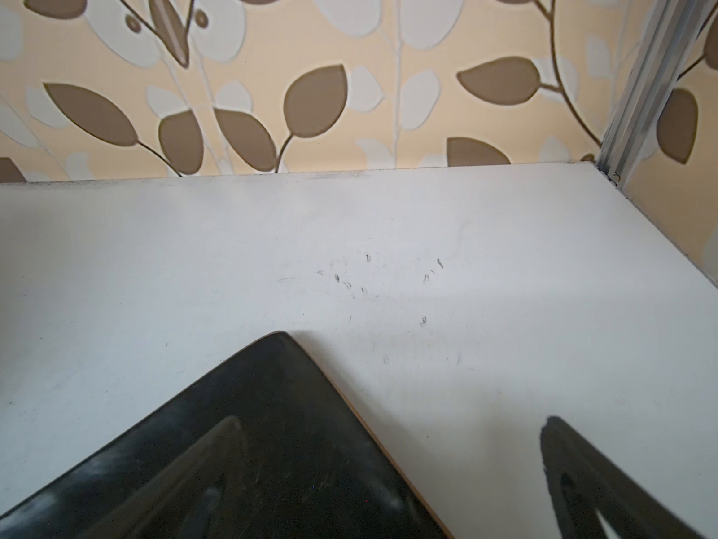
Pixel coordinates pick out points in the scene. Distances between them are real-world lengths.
I'd like to know the distance between the point at (x=423, y=363) and the point at (x=384, y=203). -> 21.4 centimetres
Not the pixel distance, the real one: how far is the point at (x=586, y=515) from the point at (x=503, y=224)? -> 28.2 centimetres
Is the camera more than 70 centimetres away from the point at (x=199, y=70)? Answer yes or no. -> no
